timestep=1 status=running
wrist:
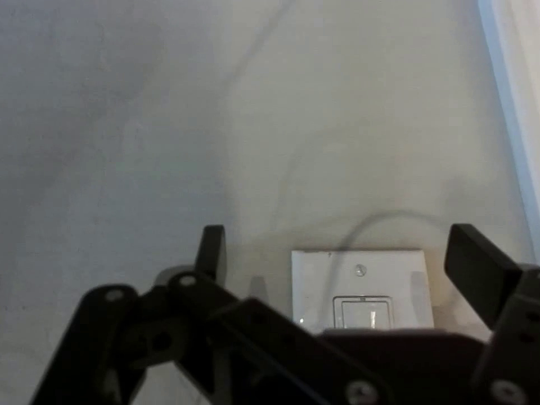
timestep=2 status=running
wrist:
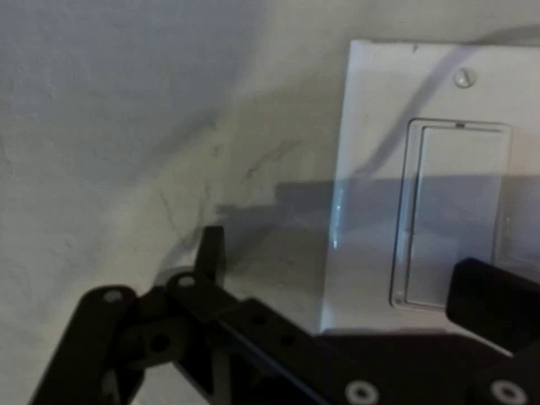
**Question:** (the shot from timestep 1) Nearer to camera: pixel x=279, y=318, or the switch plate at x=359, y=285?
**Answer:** Pixel x=279, y=318.

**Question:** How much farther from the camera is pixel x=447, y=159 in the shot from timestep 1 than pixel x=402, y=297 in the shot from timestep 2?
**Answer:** 12.9 centimeters.

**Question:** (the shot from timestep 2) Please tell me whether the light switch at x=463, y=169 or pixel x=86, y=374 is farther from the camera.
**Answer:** The light switch at x=463, y=169.

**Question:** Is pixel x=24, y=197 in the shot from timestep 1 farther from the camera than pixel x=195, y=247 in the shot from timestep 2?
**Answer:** Yes.

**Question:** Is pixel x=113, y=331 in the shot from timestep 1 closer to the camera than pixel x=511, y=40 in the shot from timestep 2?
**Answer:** Yes.

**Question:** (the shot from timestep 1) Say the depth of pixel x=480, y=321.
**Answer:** 24.5 centimeters.

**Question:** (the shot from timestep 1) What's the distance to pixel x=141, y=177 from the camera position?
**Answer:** 27.1 centimeters.

